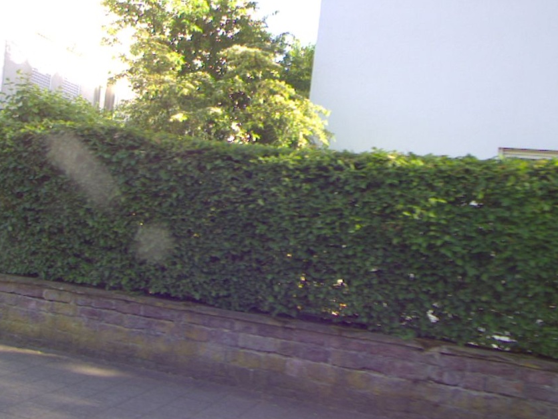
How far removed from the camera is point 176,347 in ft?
20.3

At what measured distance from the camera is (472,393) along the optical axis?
541cm

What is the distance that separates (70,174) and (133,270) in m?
1.16

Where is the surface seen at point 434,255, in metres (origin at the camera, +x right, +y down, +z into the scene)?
(1.26, 0.37, 5.53)

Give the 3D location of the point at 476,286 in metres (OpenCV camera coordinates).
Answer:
(1.58, 0.60, 5.44)

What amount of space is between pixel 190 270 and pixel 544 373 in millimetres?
3137

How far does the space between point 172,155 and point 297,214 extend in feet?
4.53

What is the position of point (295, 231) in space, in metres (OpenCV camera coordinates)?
(0.14, 0.19, 5.85)

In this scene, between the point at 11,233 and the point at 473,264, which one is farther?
the point at 11,233

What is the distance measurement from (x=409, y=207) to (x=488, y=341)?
1.74 metres

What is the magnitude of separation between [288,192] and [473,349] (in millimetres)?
2025

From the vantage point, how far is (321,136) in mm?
9615

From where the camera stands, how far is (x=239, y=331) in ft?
19.9

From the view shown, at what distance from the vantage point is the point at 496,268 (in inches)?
213

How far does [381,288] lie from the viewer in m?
5.71

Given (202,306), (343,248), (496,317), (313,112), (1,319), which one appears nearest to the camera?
(496,317)

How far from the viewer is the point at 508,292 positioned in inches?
209

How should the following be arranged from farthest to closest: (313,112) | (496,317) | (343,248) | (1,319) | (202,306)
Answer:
(313,112)
(1,319)
(202,306)
(343,248)
(496,317)

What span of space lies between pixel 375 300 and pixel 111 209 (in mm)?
2694

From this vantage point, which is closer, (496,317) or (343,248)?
(496,317)

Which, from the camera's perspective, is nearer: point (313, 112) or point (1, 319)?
point (1, 319)

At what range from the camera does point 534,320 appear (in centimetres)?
533

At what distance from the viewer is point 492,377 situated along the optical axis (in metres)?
5.37
